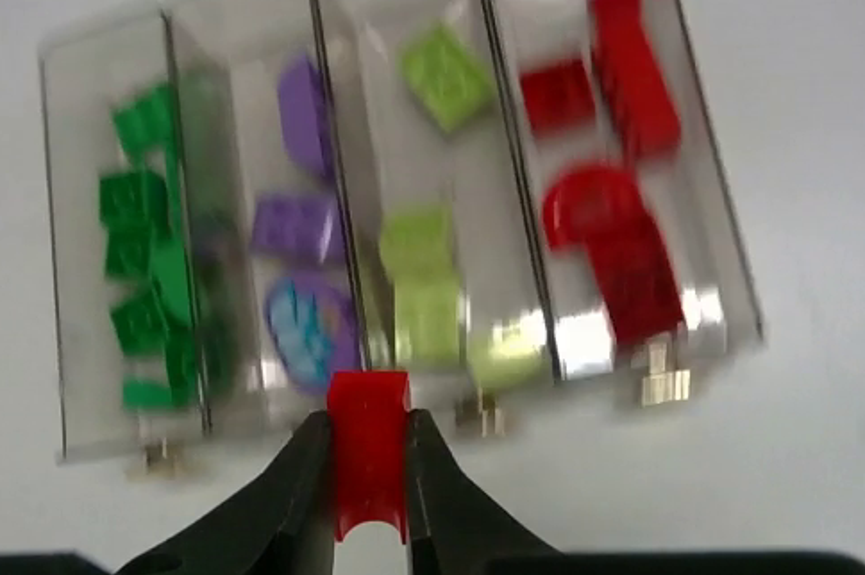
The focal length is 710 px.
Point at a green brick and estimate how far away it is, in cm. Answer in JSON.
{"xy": [444, 75], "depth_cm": 34.4}
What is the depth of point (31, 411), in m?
0.414
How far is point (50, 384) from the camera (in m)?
0.412
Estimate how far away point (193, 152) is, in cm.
38.9
